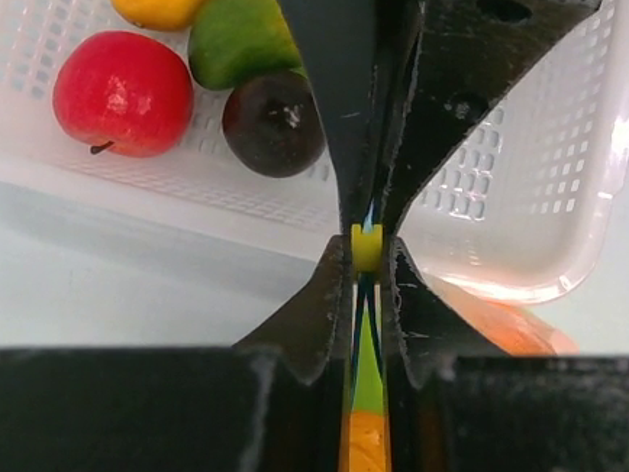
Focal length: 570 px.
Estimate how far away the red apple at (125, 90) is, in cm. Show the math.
Real span ≈ 7.0 cm
Opposite edges: (109, 149), (141, 35)
Span in pixels = √((141 - 109)² + (149 - 35)²) = 118 px
Distance from the camera = focal length · real span / span in pixels = 570 · 7.0 / 118 = 33.8 cm
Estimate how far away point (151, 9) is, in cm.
34.7
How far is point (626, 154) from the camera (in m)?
0.27
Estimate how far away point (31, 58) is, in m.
0.33
